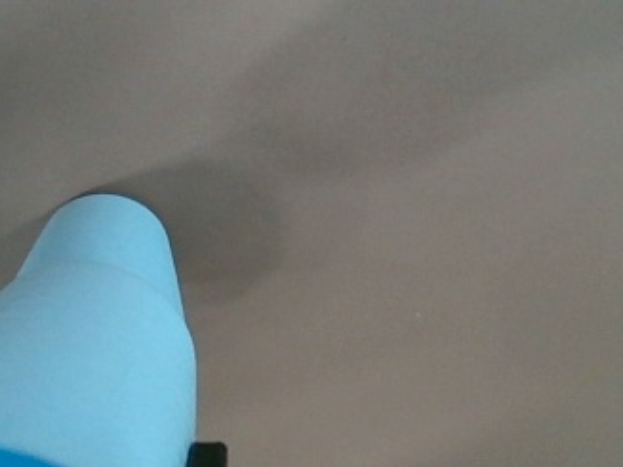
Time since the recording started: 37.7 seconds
Given the point at 341,324 and the point at 193,147, return the one closer to the camera.
the point at 193,147
Tell me the distance from the camera to the spot @ 61,359. I need it in m. A rough figure will do.
approx. 0.14 m
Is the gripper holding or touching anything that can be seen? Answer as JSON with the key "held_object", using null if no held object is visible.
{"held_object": null}
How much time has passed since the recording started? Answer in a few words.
37.7 seconds
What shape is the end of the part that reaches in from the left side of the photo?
Rounded
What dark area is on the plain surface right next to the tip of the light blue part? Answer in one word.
Shadow
Ranking the point at 582,311 and the point at 42,191 by distance from the camera, which comes out farther?
the point at 582,311
